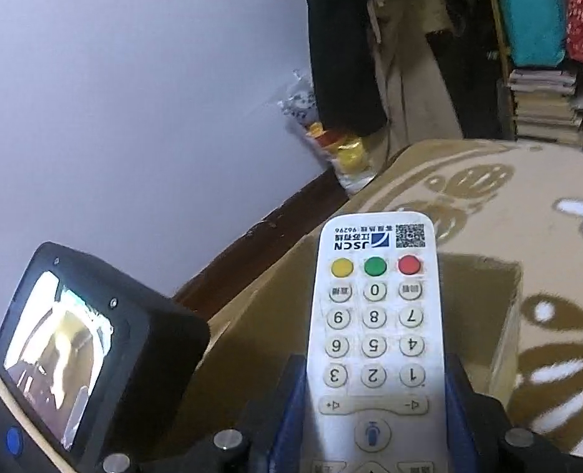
- 3D dist the spot at pixel 360,83 to the spot at pixel 433,427: 1024 mm
- distance from camera to the spot at pixel 321,314: 120 mm
- the spot at pixel 433,427 camera depth: 90 mm
- depth of the spot at pixel 98,337: 98 mm
- far object the spot at pixel 360,83 vs the spot at pixel 551,331: The spot at pixel 360,83
- camera depth of the spot at pixel 321,123: 1094 mm
